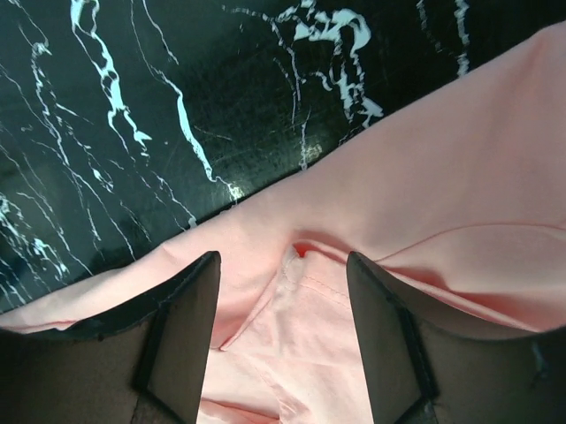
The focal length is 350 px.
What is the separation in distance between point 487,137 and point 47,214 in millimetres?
316

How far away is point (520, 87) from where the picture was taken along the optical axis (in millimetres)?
117

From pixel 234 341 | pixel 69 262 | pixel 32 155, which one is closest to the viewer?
pixel 234 341

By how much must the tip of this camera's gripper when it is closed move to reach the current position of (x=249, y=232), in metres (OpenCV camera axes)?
(-0.018, -0.010, 0.036)

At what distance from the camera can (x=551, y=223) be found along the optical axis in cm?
13.0

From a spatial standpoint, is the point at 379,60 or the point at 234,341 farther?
the point at 234,341

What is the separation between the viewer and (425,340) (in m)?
0.067

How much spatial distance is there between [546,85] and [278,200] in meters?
0.114

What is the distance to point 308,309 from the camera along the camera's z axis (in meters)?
0.188

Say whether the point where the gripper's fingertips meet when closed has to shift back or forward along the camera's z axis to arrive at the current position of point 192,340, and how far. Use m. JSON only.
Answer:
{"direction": "back", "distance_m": 0.044}

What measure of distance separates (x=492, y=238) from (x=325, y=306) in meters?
0.086

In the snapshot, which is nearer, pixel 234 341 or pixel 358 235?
pixel 358 235

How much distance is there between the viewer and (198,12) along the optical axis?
157 mm

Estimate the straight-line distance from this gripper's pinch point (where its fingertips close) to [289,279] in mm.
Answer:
37

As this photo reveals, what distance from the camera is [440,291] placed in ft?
0.510

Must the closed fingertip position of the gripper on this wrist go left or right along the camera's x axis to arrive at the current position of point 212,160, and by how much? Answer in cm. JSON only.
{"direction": "left", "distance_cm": 3.9}

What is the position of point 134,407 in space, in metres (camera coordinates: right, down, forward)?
(-0.030, 0.039, 0.069)

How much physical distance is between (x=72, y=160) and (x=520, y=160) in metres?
0.262

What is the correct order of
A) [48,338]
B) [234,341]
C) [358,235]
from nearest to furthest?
[48,338] → [358,235] → [234,341]

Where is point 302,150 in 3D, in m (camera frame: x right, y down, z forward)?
(0.008, -0.031, 0.165)

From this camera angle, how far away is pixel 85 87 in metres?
0.205

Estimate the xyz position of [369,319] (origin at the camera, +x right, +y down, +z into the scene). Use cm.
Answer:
(2.7, 3.3, 11.1)

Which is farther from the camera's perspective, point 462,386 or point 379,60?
point 379,60

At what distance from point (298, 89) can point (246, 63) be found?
1.10 inches

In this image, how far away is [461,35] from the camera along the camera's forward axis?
121 millimetres

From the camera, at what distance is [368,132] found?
144mm

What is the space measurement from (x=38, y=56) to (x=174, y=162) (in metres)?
0.110
